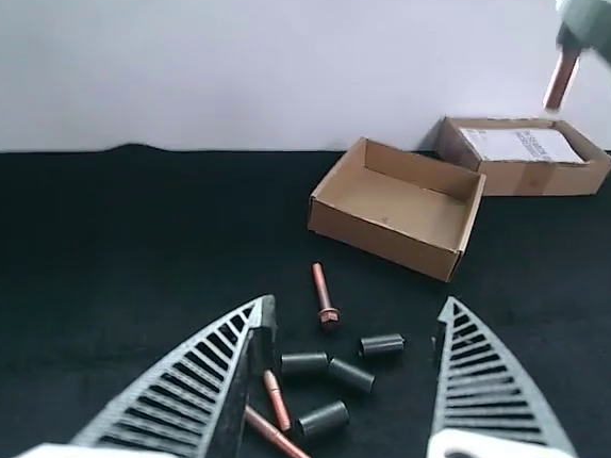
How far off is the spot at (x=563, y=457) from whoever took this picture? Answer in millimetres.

About 74 mm.

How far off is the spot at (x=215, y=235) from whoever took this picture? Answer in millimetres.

About 486 mm.

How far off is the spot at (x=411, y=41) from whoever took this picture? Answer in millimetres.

About 556 mm.

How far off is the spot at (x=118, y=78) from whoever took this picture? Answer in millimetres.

About 517 mm.

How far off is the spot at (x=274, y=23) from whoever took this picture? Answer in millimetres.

About 512 mm.

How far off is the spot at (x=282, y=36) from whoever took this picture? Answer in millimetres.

About 523 mm.

